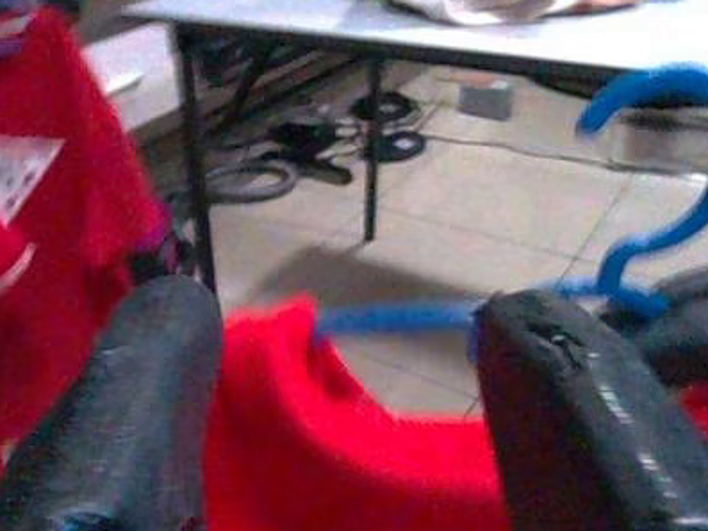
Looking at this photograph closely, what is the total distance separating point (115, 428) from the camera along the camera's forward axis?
0.063 meters

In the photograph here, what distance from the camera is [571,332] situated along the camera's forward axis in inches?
3.20

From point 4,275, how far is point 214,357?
696mm

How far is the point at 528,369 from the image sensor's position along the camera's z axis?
0.268ft

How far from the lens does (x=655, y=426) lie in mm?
68

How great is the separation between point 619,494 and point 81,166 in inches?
32.27

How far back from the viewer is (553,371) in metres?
0.077

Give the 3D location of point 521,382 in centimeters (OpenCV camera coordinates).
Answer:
(1.9, 1.3, 8.4)

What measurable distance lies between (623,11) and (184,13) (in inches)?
21.96

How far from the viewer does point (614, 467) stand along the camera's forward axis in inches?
2.56

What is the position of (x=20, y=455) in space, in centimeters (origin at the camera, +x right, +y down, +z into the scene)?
(-3.0, 1.7, 6.2)

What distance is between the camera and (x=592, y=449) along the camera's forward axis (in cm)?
6.8

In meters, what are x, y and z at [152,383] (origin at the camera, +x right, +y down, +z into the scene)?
(-0.020, 0.012, 0.069)

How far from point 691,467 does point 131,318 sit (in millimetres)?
58

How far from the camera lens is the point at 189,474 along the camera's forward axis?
0.076 m

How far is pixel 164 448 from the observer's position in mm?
65

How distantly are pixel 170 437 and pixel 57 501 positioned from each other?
13 mm

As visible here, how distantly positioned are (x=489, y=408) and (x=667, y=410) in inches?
1.24
